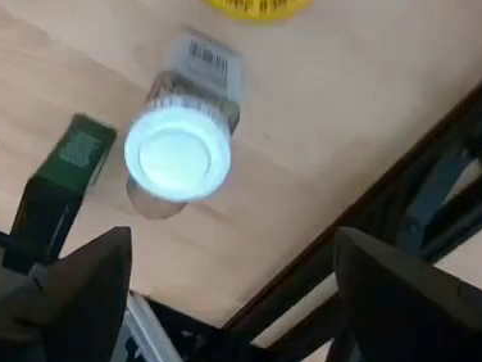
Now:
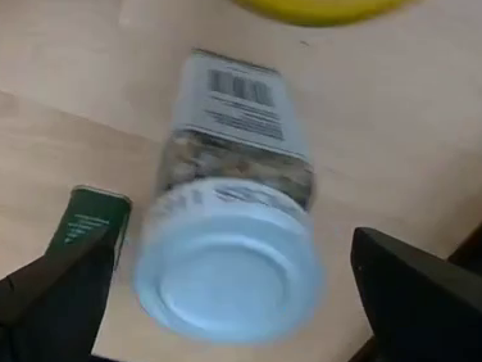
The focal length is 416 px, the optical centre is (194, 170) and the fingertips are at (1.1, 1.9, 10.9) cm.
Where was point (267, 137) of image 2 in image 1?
[217, 86]
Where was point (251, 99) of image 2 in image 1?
[214, 63]
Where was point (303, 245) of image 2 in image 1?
[223, 141]
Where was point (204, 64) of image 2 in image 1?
[188, 37]
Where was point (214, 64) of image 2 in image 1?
[195, 38]
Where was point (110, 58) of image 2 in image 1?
[124, 21]
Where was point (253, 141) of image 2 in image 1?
[208, 86]
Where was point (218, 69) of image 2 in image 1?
[197, 42]
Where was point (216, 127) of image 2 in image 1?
[188, 73]
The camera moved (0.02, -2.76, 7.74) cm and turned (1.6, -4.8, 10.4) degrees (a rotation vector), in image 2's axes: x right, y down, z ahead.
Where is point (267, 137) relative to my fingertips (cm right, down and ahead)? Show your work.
Match in image 1: (217, 86)
Lens distortion: small
Corrected for the turn = (217, 86) rotated by (-1.6, 4.8, -10.4) degrees = (237, 92)
Shift in y = 92 − 137 = -45 px
Pixels from centre = 92 − 170 = -78 px
Depth = (focal length × move down − pixels from centre × move ahead) ÷ shift = (416 × (-2.76) − (-78) × 7.74) ÷ (-45) = (-1148.16 − (-603.72)) ÷ (-45) = -544.44 ÷ (-45) = 12.1 cm
Right of the camera = (x − centre x) × depth ÷ focal length = (267 − 194) × 12.1 ÷ 416 = 2.1 cm
Down from the camera = (y − centre y) × depth ÷ focal length = (137 − 170) × 12.1 ÷ 416 = -1.0 cm
Offset = (right, down, depth) − fingertips = (2.1, -1.0, 12.1) − (1.1, 1.9, 10.9) = (1.0, -2.9, 1.2) cm
Between the fingers? no
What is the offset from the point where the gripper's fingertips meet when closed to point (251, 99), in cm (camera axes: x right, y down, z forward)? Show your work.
Match in image 1: (214, 63)
Lens distortion: small
Corrected for the turn = (214, 63) rotated by (-1.6, 4.8, -10.4) degrees = (230, 70)
Shift in y = 70 − 99 = -29 px
Pixels from centre = 70 − 170 = -100 px
Depth = (focal length × move down − pixels from centre × move ahead) ÷ shift = (416 × (-2.76) − (-100) × 7.74) ÷ (-29) = (-1148.16 − (-774)) ÷ (-29) = -374.16 ÷ (-29) = 12.9 cm
Right of the camera = (x − centre x) × depth ÷ focal length = (251 − 194) × 12.9 ÷ 416 = 1.8 cm
Down from the camera = (y − centre y) × depth ÷ focal length = (99 − 170) × 12.9 ÷ 416 = -2.2 cm
Offset = (right, down, depth) − fingertips = (1.8, -2.2, 12.9) − (1.1, 1.9, 10.9) = (0.7, -4.1, 2.0) cm
Between the fingers? no
